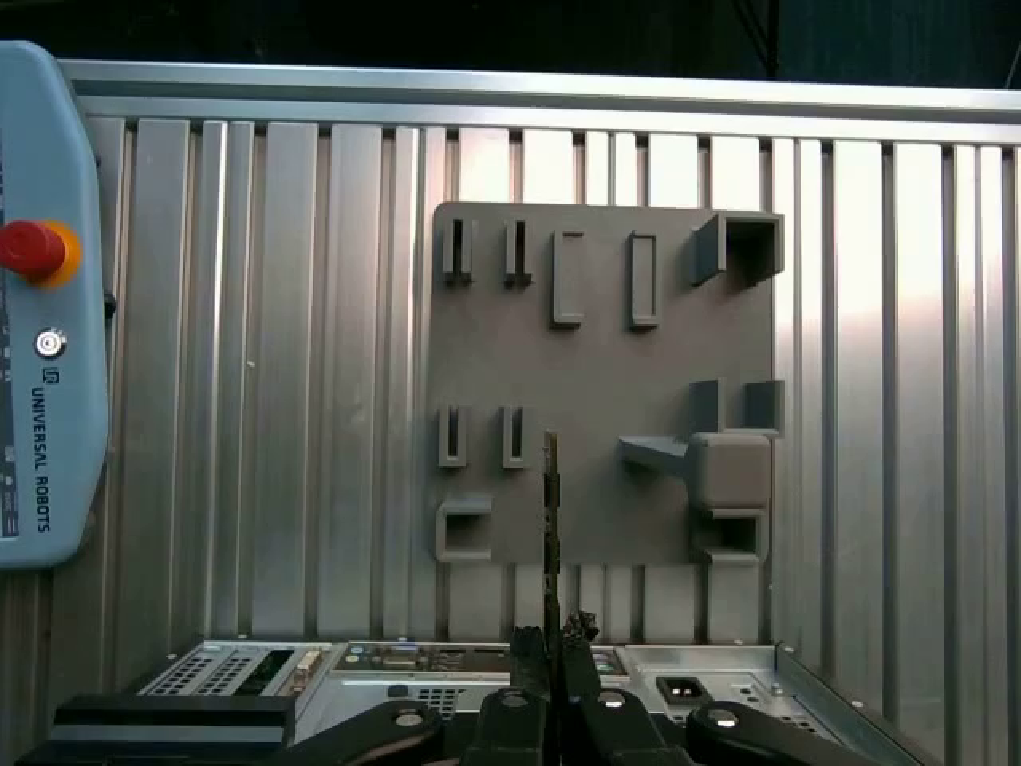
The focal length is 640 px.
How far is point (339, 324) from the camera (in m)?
0.38
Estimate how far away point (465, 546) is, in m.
0.35
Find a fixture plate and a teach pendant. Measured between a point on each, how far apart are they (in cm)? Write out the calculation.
Fixture plate: at (607, 385), depth ≈ 38.1 cm
Teach pendant: at (40, 319), depth ≈ 34.2 cm
Offset across the image ≈ 31.7 cm
Depth offset = 38.1 − 34.2 = 3.9 cm
Distance = √(offset across the image² + depth offset²) = √(31.7² + 3.9²) = 31.9 cm
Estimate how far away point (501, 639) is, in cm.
37.7
